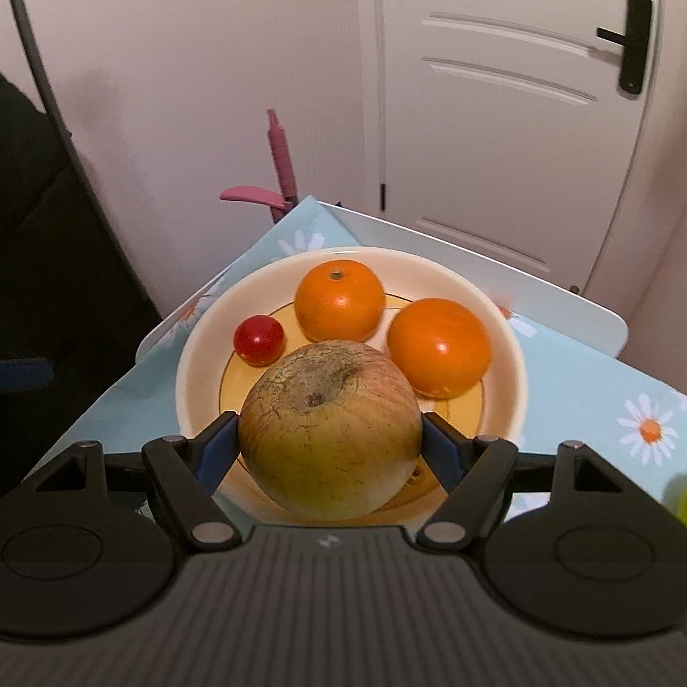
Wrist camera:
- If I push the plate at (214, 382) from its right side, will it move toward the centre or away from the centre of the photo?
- Away from the centre.
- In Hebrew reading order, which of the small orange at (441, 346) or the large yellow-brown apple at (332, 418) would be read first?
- The small orange.
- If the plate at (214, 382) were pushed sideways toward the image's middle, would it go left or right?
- Right.
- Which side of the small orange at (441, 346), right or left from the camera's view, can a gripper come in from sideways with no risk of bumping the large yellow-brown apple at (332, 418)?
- Right.
